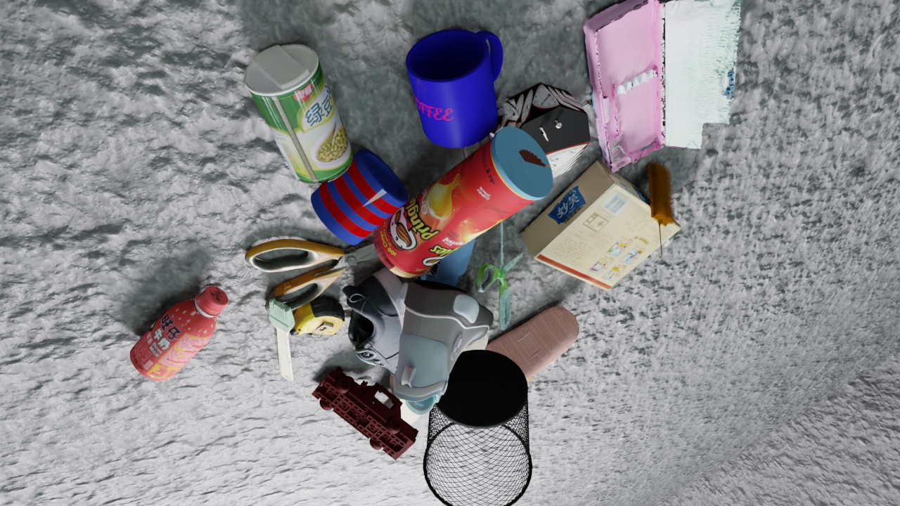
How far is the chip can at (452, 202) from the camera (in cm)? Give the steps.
Edges: (386, 268), (541, 147)
Real size across the line of sight ≈ 21.8 cm
Size in pixels = √((541 - 386)² + (268 - 147)²) = 197 px
Focal length ≈ 650 px
Distance from the camera = focal length · real size / size in pixels = 650 · 21.8 / 197 = 71.9 cm
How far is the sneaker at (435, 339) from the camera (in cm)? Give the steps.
Edges: (443, 284), (419, 415)
Real size across the line of sight ≈ 17.5 cm
Size in pixels = √((443 - 419)² + (415 - 284)²) = 133 px
Distance from the camera = focal length · real size / size in pixels = 650 · 17.5 / 133 = 85.5 cm
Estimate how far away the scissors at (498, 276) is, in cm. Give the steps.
Edges: (500, 222), (504, 329)
Real size across the line of sight ≈ 14.7 cm
Size in pixels = √((504 - 500)² + (329 - 222)²) = 107 px
Distance from the camera = focal length · real size / size in pixels = 650 · 14.7 / 107 = 89.3 cm
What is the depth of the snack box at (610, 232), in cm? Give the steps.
Edges: (549, 266), (663, 165)
Real size across the line of sight ≈ 22.2 cm
Size in pixels = √((663 - 549)² + (266 - 165)²) = 152 px
Distance from the camera = focal length · real size / size in pixels = 650 · 22.2 / 152 = 94.9 cm
